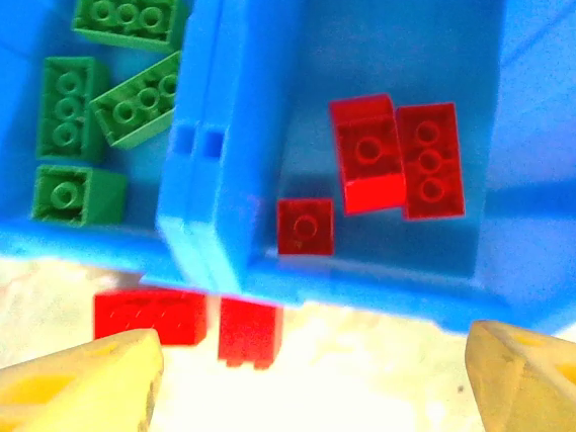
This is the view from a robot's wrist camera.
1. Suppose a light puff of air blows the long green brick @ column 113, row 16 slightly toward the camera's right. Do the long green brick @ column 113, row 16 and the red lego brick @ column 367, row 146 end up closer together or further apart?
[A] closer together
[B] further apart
A
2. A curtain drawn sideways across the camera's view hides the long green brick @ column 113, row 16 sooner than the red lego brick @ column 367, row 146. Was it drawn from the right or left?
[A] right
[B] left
B
